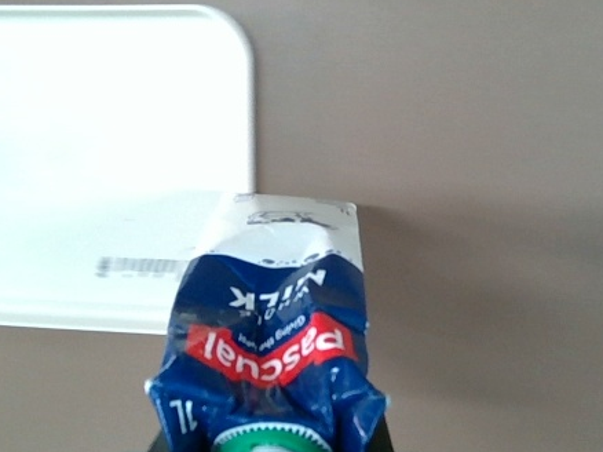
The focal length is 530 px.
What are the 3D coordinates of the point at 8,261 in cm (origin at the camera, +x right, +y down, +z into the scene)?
(-21.4, 2.6, 39.3)

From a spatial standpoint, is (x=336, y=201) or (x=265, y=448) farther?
(x=336, y=201)

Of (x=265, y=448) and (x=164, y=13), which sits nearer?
(x=265, y=448)

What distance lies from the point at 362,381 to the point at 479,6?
26.9 centimetres

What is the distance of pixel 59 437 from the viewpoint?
43.0 cm

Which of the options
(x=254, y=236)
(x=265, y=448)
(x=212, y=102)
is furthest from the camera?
(x=212, y=102)

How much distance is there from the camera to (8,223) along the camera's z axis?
385 mm

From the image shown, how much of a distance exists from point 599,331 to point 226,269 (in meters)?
0.301

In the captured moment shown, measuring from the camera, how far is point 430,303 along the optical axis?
367 mm

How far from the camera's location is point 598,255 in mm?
346

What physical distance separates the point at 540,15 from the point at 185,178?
0.243 m

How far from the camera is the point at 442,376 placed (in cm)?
38.0

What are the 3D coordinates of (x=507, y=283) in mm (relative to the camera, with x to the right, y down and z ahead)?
(140, 39, 357)

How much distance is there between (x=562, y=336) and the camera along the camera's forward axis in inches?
14.26

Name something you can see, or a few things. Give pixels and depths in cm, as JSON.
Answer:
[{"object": "carton", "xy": [273, 332], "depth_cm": 15.0}]

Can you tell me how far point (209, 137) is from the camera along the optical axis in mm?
349

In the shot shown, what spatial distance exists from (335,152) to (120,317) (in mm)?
198

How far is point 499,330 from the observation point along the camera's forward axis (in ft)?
1.201
